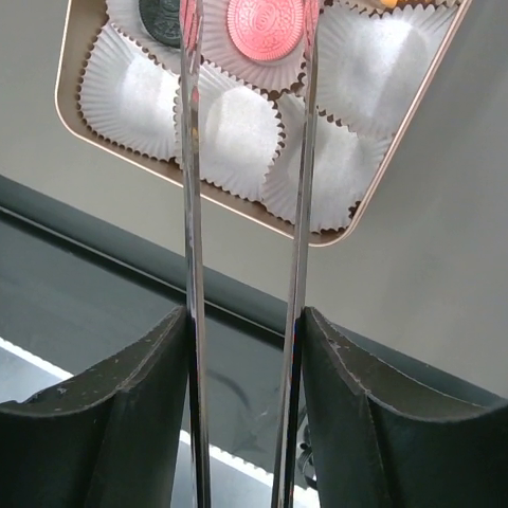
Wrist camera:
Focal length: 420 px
**If the image were flipped top to bottom before planning, on which side, left or right, would the tin near (61, 101) appear?**
left

**Sweeping your eyes across from the right edge, would the tin near (61, 101) be seen after or before the midpoint?**
after

